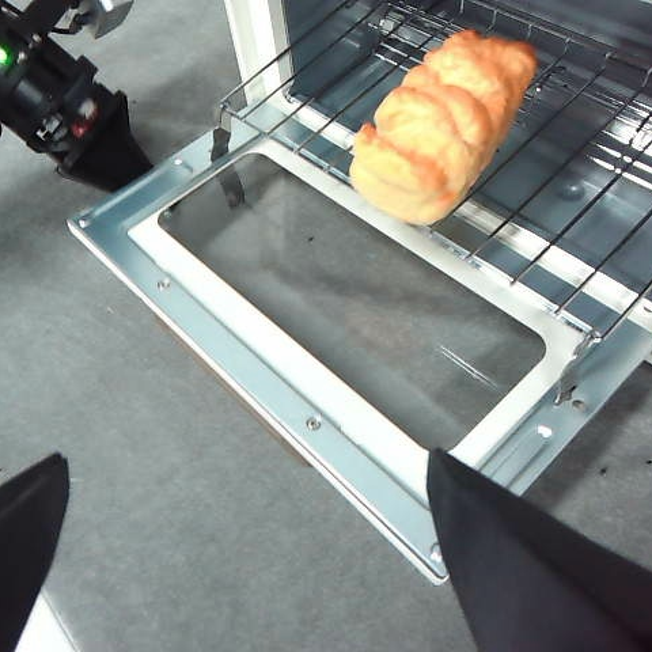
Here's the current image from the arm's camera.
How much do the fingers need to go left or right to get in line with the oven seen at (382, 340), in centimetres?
7.9 cm right, approximately.

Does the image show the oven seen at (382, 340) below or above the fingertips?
In the image, the oven seen at (382, 340) is above the fingertips.

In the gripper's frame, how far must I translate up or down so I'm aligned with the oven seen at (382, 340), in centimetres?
The gripper should go 6.7 cm down.

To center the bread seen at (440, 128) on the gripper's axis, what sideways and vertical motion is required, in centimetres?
Go 8.6 cm right and 5.4 cm up.

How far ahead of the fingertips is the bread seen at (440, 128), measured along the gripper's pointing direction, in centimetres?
18.4 cm in the pointing direction.

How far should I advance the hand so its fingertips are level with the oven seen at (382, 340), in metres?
About 0.228 m.

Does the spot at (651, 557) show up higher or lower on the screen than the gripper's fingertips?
In the 2D image, the spot at (651, 557) appears lower than the gripper's fingertips.

